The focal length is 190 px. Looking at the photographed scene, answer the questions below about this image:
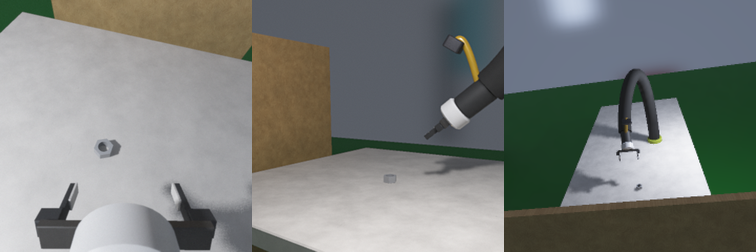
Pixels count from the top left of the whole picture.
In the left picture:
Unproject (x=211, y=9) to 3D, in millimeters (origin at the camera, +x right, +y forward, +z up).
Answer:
(251, 554, 343)

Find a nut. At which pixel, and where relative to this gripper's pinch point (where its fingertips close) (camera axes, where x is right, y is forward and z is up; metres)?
(104,144), offset (-0.032, 0.131, 0.024)

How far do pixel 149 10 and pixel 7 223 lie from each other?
642mm

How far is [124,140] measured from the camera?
11.95 inches

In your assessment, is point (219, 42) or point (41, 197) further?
point (219, 42)

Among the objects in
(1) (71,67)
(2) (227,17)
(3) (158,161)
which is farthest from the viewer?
(2) (227,17)

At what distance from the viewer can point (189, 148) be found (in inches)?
12.26

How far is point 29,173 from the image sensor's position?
0.26 meters

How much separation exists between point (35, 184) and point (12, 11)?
6.255ft

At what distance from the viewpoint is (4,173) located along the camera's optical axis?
0.25 metres

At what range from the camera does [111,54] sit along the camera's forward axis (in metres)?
0.42

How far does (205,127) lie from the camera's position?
339mm

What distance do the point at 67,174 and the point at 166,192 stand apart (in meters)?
0.14

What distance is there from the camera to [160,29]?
62.7 centimetres

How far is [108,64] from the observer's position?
400 millimetres

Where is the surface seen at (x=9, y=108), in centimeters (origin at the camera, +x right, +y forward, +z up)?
(-19.8, 30.9, 2.9)

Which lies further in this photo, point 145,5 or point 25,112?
point 145,5

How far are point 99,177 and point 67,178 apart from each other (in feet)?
0.14
